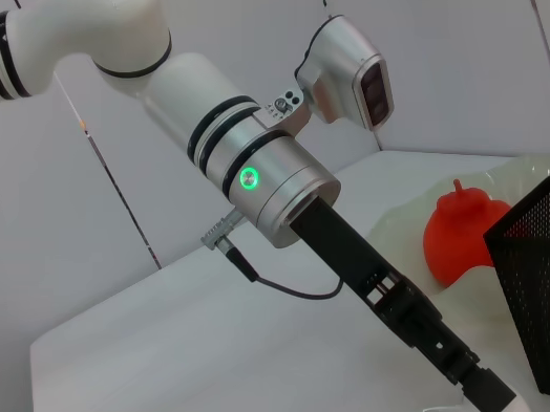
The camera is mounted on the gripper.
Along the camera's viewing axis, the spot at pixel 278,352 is 56.4 cm out.
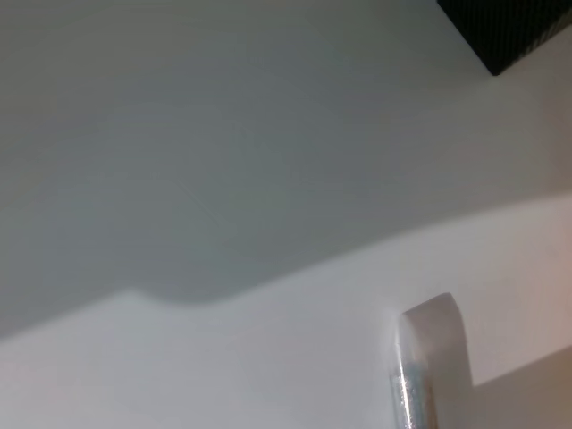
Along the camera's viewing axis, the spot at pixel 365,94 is 21.4 cm out.
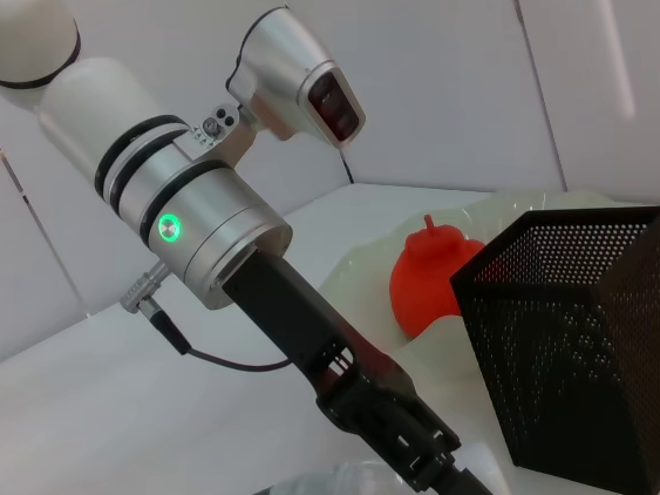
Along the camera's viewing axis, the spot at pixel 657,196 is 59.3 cm out.
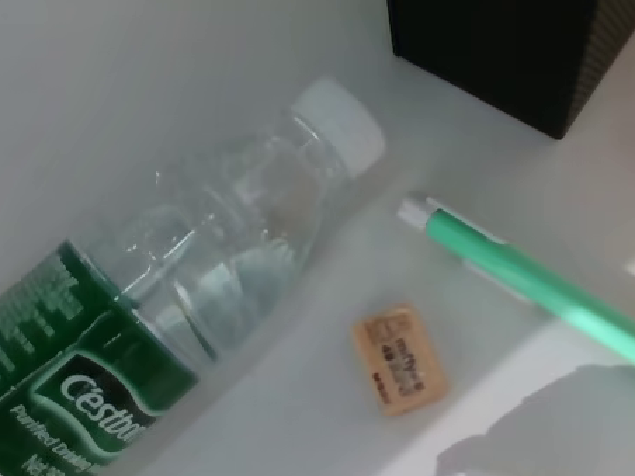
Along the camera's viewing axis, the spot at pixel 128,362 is 24.8 cm out.
